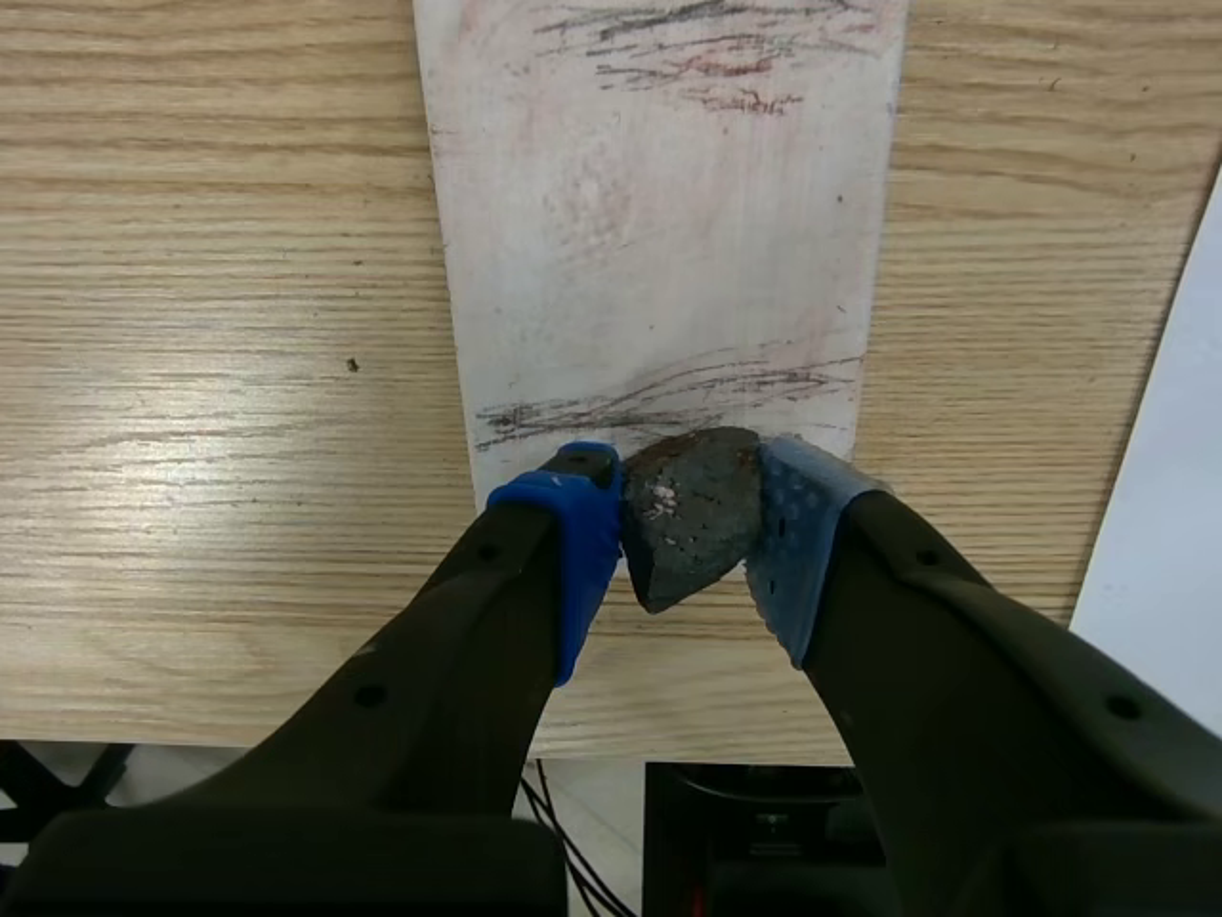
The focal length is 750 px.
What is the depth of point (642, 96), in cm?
9.6
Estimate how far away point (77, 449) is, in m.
0.139
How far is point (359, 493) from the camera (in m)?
0.141
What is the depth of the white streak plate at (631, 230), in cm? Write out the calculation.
Actual size ~ 6.0 cm
Edge pixels: (445, 249), (877, 249)
Size in the image = 877 - 445 = 432 px
Distance from the camera = focal length * actual size / size in the image = 750 * 6.0 / 432 = 10.4 cm
